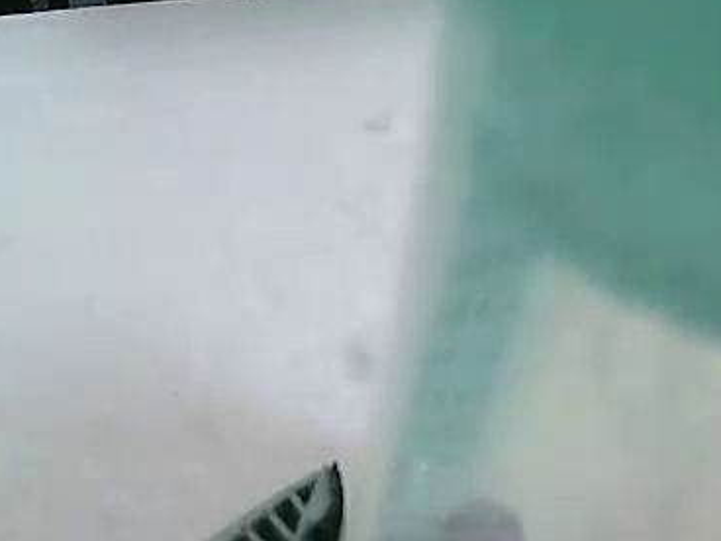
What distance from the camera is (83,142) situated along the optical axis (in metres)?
0.38

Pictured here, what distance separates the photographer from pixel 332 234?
1.089 ft

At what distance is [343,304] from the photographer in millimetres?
306

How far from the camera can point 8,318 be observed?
0.31 m

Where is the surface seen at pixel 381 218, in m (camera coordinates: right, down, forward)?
(0.008, -0.020, 0.337)

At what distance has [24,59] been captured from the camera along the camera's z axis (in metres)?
0.42

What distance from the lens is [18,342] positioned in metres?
0.30

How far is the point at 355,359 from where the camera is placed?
0.946 feet

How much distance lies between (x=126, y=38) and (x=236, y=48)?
0.05 m

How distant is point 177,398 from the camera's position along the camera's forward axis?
28.0cm

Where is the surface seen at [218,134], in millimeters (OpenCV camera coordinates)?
(-59, -57, 378)

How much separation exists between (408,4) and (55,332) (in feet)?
0.80

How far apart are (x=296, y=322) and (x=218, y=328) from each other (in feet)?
0.09

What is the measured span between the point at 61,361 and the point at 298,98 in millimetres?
161

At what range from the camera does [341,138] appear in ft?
1.23

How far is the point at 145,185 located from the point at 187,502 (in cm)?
14.7

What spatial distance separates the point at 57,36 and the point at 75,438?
23.5 centimetres

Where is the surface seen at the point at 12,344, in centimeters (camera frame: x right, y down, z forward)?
(-11.5, 2.5, 29.9)
